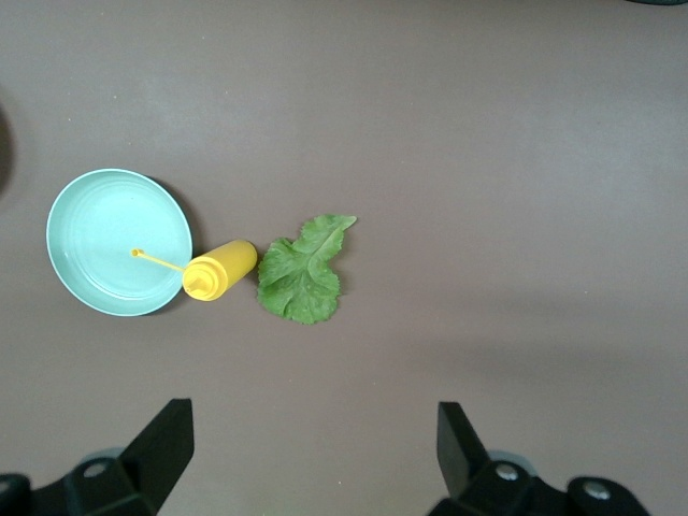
Query: Determine if the end effector, advanced 200 millimetres along its pointing direction, would still be short of the yellow squeeze bottle at (213,271).
Result: Yes
Query: How far must the jaws travel forward to reach the level of the lettuce leaf at (299,290) in millimeters?
Result: Depth-wise, along the approach, the lettuce leaf at (299,290) lies in front of the fingers by 401 millimetres.
Query: Estimate the sideways and vertical offset of the yellow squeeze bottle at (213,271) from the gripper's line of sight. I need it in millimeters.
Result: The sideways and vertical offset from the gripper's axis to the yellow squeeze bottle at (213,271) is 122 millimetres to the left and 18 millimetres up.
Query: how far sideways is the lettuce leaf at (299,290) from the tool tip
I need it in millimeters.
Result: The side offset from the fingertips to the lettuce leaf at (299,290) works out to 50 millimetres to the left.
